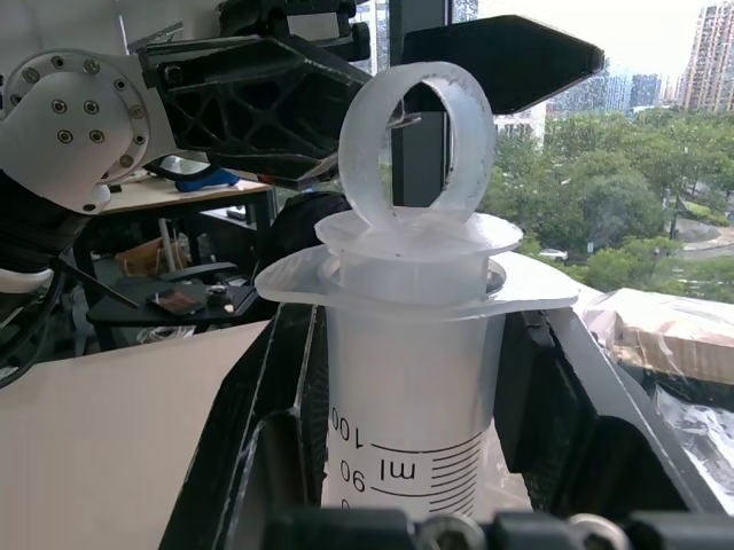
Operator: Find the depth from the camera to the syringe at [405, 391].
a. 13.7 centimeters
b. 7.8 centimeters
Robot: b.
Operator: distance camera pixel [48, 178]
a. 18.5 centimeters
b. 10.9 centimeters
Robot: a.
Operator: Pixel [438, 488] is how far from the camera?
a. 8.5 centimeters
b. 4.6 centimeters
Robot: a.
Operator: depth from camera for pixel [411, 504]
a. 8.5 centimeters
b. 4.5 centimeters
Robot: a.
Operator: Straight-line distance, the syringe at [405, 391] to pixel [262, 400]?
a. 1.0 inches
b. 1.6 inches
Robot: a.
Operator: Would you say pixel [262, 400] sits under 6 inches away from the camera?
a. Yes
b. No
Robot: a.
